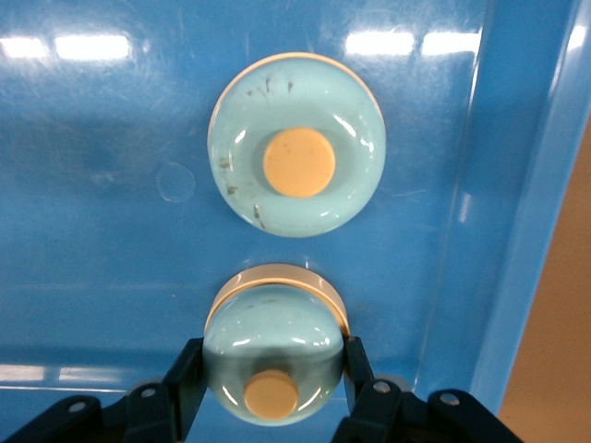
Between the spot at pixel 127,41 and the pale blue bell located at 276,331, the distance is 12 centimeters.
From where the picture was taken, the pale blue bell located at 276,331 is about 13 centimeters away.
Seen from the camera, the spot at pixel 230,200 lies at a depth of 12 centimeters.
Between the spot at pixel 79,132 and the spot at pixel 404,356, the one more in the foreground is the spot at pixel 79,132.
